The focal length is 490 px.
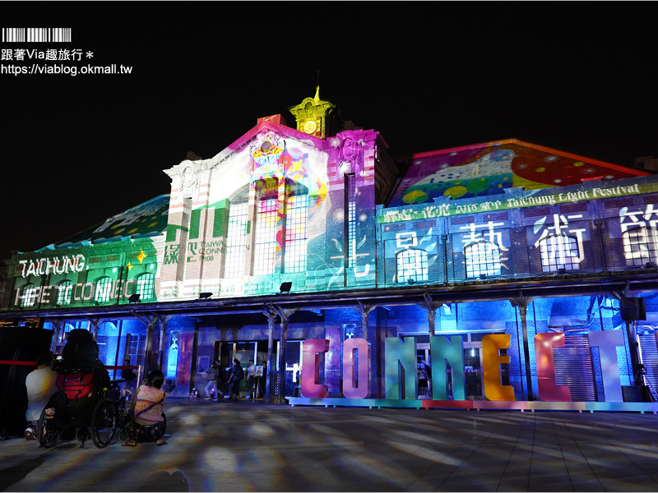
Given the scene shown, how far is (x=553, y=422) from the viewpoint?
11308mm

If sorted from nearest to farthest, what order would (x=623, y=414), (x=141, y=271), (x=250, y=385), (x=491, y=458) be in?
1. (x=491, y=458)
2. (x=623, y=414)
3. (x=250, y=385)
4. (x=141, y=271)

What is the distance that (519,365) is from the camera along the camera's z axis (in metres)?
19.7

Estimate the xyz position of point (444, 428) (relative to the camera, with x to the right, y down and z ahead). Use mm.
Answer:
(2412, 3796, 10173)

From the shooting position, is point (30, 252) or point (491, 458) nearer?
point (491, 458)

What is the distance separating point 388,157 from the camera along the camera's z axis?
2683cm

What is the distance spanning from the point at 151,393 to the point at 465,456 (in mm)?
4868

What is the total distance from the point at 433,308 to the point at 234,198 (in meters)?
13.8

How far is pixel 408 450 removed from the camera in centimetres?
731

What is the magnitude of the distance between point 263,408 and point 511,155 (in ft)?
57.8

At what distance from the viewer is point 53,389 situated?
811cm

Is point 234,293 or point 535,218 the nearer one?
point 535,218

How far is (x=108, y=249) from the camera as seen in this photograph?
29126mm

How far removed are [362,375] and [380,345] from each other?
4.99 meters

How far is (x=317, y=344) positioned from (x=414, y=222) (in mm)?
7973

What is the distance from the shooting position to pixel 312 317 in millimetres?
23467

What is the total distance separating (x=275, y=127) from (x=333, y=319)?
1102 cm

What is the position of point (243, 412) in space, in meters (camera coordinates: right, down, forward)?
(-2.55, 4.93, 14.69)

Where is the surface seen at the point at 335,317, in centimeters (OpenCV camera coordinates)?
(30, 332, 2294)

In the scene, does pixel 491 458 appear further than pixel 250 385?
No

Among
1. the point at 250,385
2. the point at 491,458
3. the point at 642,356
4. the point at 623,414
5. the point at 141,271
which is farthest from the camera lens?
the point at 141,271

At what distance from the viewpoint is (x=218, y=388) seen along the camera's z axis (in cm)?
2235

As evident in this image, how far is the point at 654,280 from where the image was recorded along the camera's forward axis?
49.7ft
